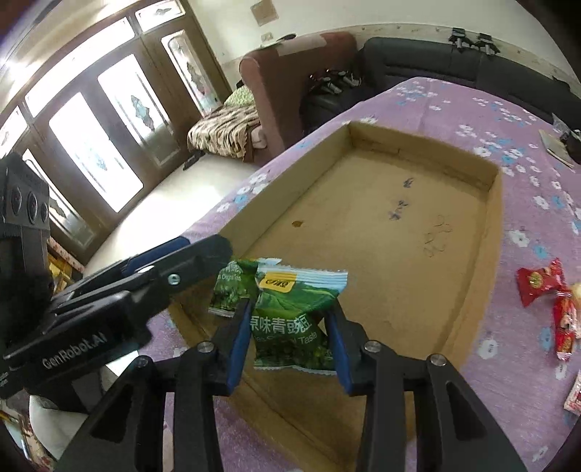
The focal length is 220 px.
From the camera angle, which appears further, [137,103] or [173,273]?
[137,103]

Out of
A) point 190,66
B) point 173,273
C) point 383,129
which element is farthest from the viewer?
point 190,66

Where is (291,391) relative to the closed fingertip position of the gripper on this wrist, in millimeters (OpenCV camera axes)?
(0, 66, 3)

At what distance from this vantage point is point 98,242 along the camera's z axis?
2.180m

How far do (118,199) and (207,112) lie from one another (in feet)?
5.604

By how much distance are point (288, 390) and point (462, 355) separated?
0.413ft

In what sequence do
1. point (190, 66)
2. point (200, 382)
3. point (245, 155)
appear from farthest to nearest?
point (190, 66) > point (245, 155) > point (200, 382)

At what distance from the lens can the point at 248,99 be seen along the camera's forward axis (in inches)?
76.54

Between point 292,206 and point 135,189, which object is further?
point 135,189

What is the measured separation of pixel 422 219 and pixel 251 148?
159.7cm

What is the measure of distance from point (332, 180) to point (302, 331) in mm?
195

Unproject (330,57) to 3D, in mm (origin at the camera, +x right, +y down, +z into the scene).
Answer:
(272, -1259, 1073)

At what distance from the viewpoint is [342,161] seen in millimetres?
267

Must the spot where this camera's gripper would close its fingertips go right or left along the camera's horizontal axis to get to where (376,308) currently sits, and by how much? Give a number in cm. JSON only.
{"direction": "right", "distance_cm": 6.2}

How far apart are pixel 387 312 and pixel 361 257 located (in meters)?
0.052

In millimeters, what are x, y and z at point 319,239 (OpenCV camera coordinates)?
(27, -6, 203)

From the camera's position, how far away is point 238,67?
222.9cm

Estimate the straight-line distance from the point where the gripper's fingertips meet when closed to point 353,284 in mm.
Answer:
62

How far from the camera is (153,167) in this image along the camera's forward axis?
2.384 metres

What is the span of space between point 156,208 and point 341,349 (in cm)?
255.1

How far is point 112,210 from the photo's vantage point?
2.188 m

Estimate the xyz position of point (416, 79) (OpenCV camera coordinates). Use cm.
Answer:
(35.3, -46.2, 41.4)

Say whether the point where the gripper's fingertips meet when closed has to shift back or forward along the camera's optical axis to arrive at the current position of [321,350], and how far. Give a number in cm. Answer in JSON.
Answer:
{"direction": "back", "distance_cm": 2.5}

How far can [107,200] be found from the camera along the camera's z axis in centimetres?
211.1

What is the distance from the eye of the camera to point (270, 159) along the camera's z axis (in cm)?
154.0

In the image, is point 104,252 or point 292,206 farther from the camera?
point 104,252

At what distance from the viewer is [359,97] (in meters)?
1.092
